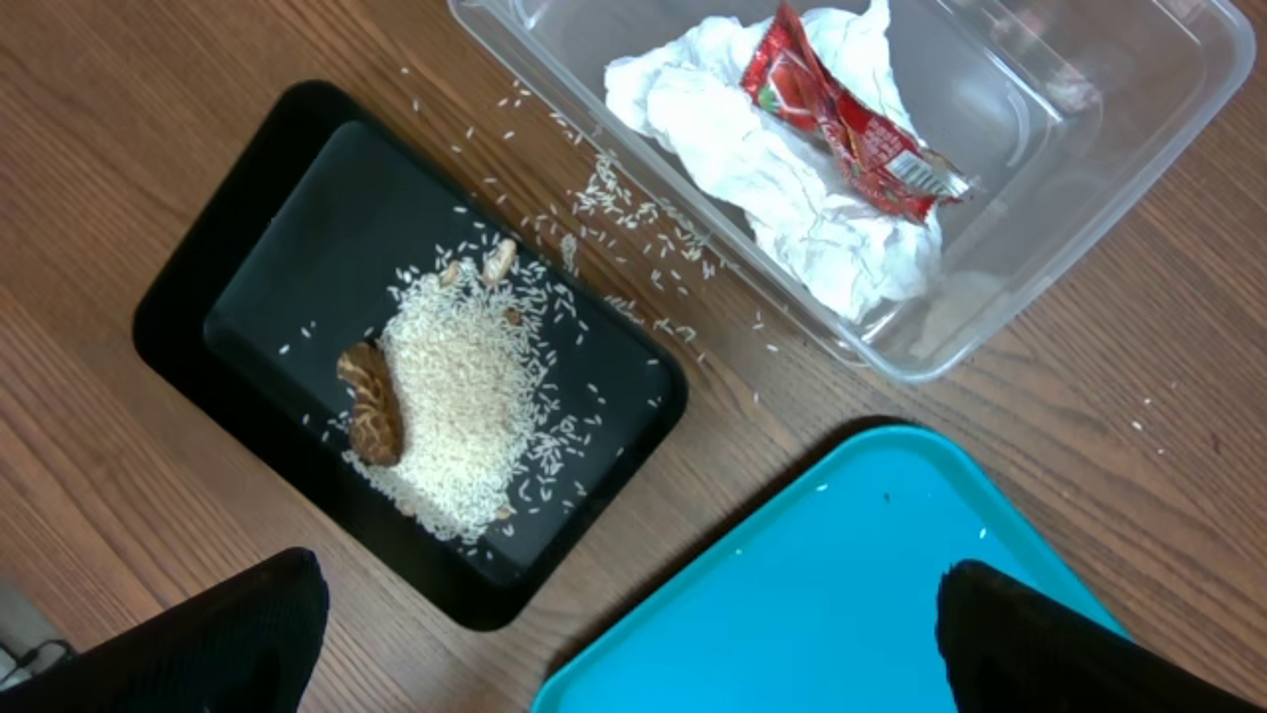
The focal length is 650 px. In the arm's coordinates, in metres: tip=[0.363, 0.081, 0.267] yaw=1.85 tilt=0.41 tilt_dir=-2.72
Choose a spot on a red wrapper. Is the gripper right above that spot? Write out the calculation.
Red wrapper: pixel (899, 175)
Spot straight below the gripper: (667, 398)
Offset right in the picture ≈ 0.109 m
Offset up in the picture ≈ 0.112 m
Picture right, in the arm's axes = (cos(yaw), sin(yaw)) = (cos(1.85), sin(1.85)) = (-0.276, 0.961)
Picture up, in the arm's axes = (-sin(yaw), cos(yaw)) = (-0.961, -0.276)
Move = offset right * picture right + offset up * picture up = 0.109 * (-0.276, 0.961) + 0.112 * (-0.961, -0.276) = (-0.138, 0.074) m
New position = tip + move = (0.363, 0.081) + (-0.138, 0.074) = (0.225, 0.155) m
Length of the move = sqrt((-0.138)^2 + 0.074^2) = 0.157 m
Lined up (within 0.02 m)? 0.157 >= 0.02, so no
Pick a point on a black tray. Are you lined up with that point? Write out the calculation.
Black tray: pixel (327, 214)
Spot straight below the gripper: (667, 398)
Offset right in the picture ≈ -0.200 m
Offset up in the picture ≈ 0.105 m
Picture right, in the arm's axes = (cos(yaw), sin(yaw)) = (cos(1.85), sin(1.85)) = (-0.276, 0.961)
Picture up, in the arm's axes = (-sin(yaw), cos(yaw)) = (-0.961, -0.276)
Move = offset right * picture right + offset up * picture up = -0.200 * (-0.276, 0.961) + 0.105 * (-0.961, -0.276) = (-0.046, -0.221) m
New position = tip + move = (0.363, 0.081) + (-0.046, -0.221) = (0.317, -0.140) m
Length of the move = sqrt((-0.046)^2 + (-0.221)^2) = 0.226 m
Lined up (within 0.02 m)? 0.226 >= 0.02, so no
